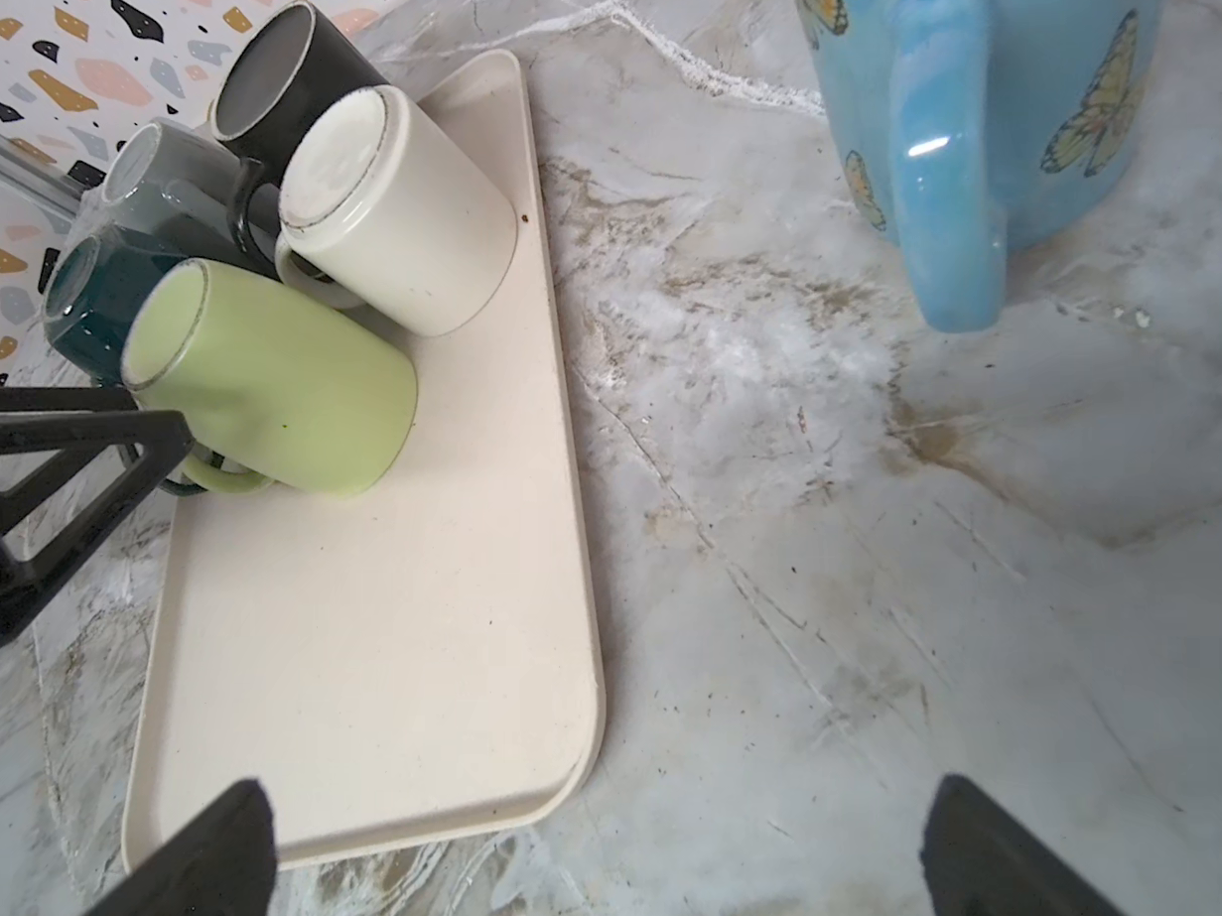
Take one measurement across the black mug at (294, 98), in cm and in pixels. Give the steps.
Physical span: about 10.1 cm
Endpoints: (227, 214), (335, 28)
Span in the image = sqrt((335 - 227)^2 + (214 - 28)^2) = 215 px
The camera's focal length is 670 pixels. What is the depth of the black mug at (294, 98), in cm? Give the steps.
Distance = focal length * physical span / span in the image = 670 * 10.1 / 215 = 31.5 cm
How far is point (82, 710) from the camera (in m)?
0.401
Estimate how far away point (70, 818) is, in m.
0.370
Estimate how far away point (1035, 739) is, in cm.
17.3
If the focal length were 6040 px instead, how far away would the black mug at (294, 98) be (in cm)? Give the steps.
Distance = focal length * physical span / span in the image = 6040 * 10.1 / 215 = 283.7 cm
